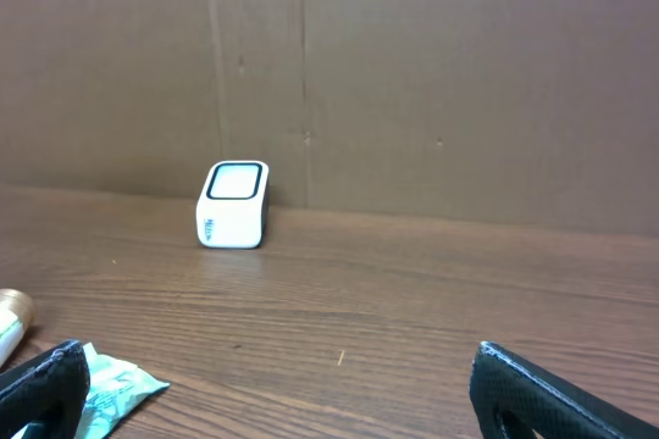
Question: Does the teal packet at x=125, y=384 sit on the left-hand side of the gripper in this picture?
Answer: Yes.

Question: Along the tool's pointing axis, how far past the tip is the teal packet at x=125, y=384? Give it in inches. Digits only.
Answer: 5.9

